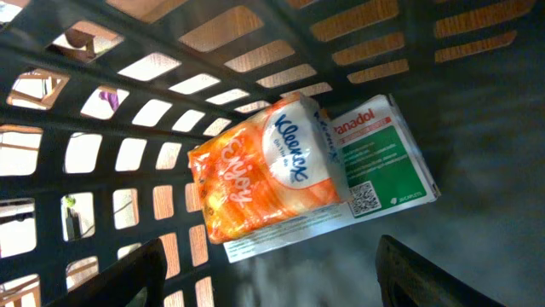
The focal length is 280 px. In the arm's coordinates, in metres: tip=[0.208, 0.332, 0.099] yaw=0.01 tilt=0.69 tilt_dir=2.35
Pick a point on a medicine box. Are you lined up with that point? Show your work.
Medicine box: pixel (387, 162)
Going straight down, the gripper lands at: (325, 220)
Gap right in the picture ≈ 0.030 m
Gap up in the picture ≈ 0.032 m
Picture right, in the arm's axes = (cos(yaw), sin(yaw)) = (cos(0.01), sin(0.01)) = (1.000, 0.010)
Picture up, in the arm's axes = (-sin(yaw), cos(yaw)) = (-0.010, 1.000)
Move = gap right * picture right + gap up * picture up = 0.030 * (1.000, 0.010) + 0.032 * (-0.010, 1.000) = (0.030, 0.032) m
Target = tip + move = (0.208, 0.332) + (0.030, 0.032) = (0.238, 0.364) m
Distance to move = sqrt(0.030^2 + 0.032^2) = 0.044 m
Lined up (within 0.02 m)? 0.044 >= 0.02, so no
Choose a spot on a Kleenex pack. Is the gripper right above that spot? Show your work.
Kleenex pack: pixel (265, 174)
Going straight down, the gripper lands at: (325, 220)
Gap right in the picture ≈ -0.015 m
Gap up in the picture ≈ 0.025 m
Picture right, in the arm's axes = (cos(yaw), sin(yaw)) = (cos(0.01), sin(0.01)) = (1.000, 0.010)
Picture up, in the arm's axes = (-sin(yaw), cos(yaw)) = (-0.010, 1.000)
Move = gap right * picture right + gap up * picture up = -0.015 * (1.000, 0.010) + 0.025 * (-0.010, 1.000) = (-0.015, 0.025) m
Target = tip + move = (0.208, 0.332) + (-0.015, 0.025) = (0.193, 0.357) m
Distance to move = sqrt((-0.015)^2 + 0.025^2) = 0.029 m
Lined up (within 0.02 m)? 0.029 >= 0.02, so no
